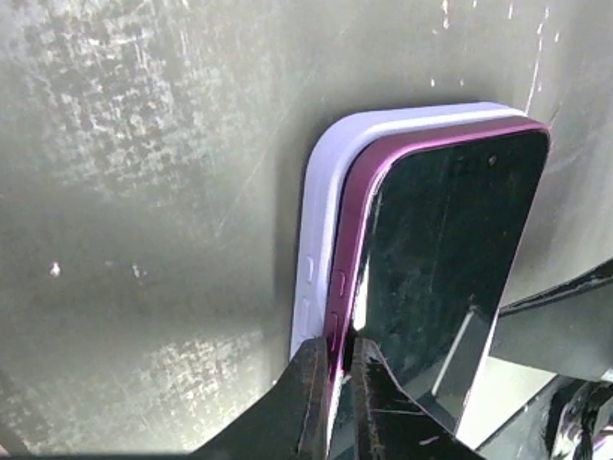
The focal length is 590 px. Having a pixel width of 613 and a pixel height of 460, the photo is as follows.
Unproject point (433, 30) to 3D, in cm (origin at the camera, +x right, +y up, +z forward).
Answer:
(3.2, 4.9, 14.7)

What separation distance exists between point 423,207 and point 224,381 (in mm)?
66

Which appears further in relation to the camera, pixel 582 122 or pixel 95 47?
pixel 582 122

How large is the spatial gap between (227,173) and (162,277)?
26 millimetres

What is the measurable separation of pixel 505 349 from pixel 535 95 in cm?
8.9

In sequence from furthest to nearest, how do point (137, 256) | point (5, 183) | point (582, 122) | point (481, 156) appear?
point (582, 122), point (481, 156), point (137, 256), point (5, 183)

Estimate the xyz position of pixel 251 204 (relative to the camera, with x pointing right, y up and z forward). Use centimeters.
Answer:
(-1.2, 0.5, 13.1)

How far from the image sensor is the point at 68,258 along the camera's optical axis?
0.109m

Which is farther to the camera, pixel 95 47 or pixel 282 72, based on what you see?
pixel 282 72

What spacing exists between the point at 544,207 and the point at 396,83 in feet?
0.359

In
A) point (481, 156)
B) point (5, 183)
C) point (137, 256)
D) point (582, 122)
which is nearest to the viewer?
point (5, 183)

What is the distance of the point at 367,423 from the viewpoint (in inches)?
3.52

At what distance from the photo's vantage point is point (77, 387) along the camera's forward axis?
4.74 inches

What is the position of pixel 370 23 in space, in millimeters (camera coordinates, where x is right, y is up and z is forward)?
(15, 46, 134)

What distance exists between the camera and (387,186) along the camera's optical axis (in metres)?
0.125

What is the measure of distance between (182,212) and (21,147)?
0.033m

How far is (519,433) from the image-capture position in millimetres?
314

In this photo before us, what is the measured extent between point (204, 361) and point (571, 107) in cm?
15.6

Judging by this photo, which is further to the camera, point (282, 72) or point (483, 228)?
point (483, 228)

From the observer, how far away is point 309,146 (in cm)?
13.6

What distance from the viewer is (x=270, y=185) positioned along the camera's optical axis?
13.3 centimetres

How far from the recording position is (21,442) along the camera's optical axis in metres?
0.117

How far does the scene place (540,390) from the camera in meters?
0.313
